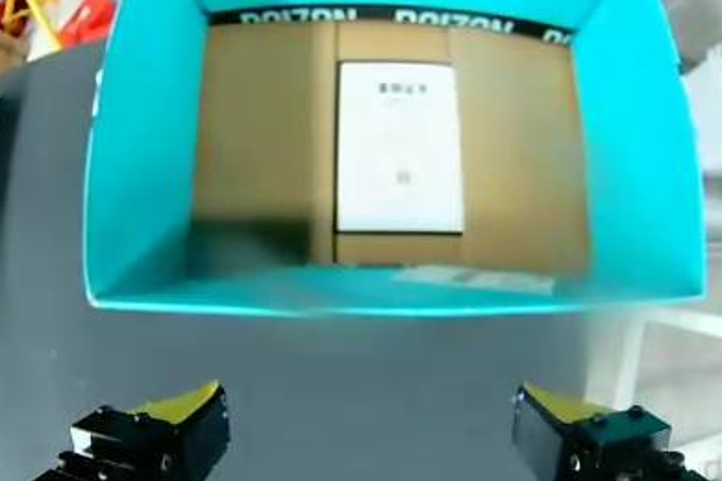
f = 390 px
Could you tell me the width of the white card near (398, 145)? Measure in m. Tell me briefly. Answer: In reality, the white card near (398, 145) is 0.111 metres wide.
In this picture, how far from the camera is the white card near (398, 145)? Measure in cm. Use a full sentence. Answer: The distance from the camera to the white card near (398, 145) is 34.5 centimetres.
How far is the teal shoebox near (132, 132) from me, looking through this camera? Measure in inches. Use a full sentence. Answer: The teal shoebox near (132, 132) appears at a camera distance of 9.2 inches.
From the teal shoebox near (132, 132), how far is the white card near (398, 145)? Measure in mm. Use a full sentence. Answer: The real-world distance between the teal shoebox near (132, 132) and the white card near (398, 145) is approximately 226 millimetres.
